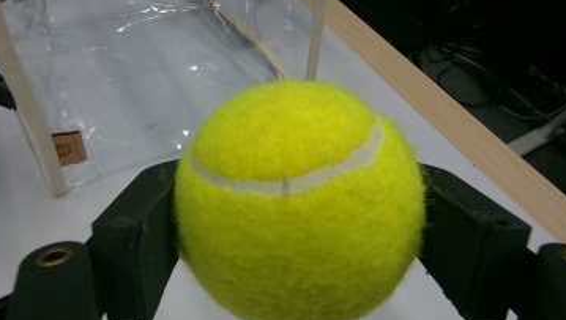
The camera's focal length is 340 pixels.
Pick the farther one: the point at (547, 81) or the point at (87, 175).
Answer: point at (547, 81)
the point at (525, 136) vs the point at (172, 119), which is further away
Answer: point at (525, 136)
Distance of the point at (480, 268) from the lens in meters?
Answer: 0.071
